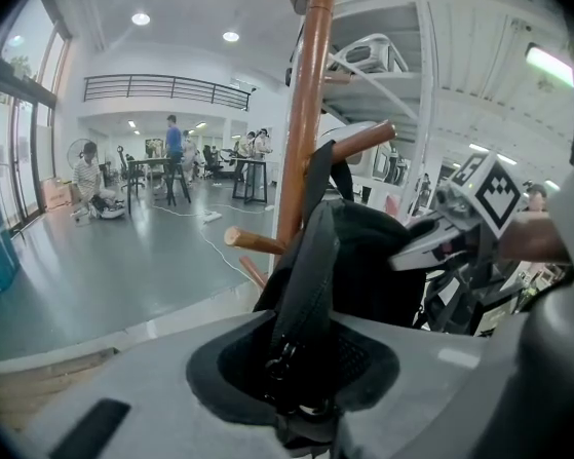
**Question:** camera to the point at column 190, row 264 distance pls
[mm] Roughly is fine. Digits only.
**Answer:** 1077

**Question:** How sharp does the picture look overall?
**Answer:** Rather soft and hazy

**Question:** Identify the one closer to the camera: the point at column 159, row 212 or the black strap at column 315, row 182.
**Answer:** black strap at column 315, row 182

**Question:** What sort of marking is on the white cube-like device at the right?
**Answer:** It has a black-and-white square marker pattern, like a printed tag.

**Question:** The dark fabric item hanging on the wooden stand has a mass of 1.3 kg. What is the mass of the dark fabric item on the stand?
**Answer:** 1.3 kg

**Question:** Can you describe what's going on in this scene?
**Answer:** A wooden stand with pegs is in the foreground, with a dark fabric item hanging on it and a device with a black-and-white marker to the right. Behind it is a large, bright indoor space with a grey floor, tables and stools. Several people are in the background, including one in a blue top and another low to the floor near the windows.

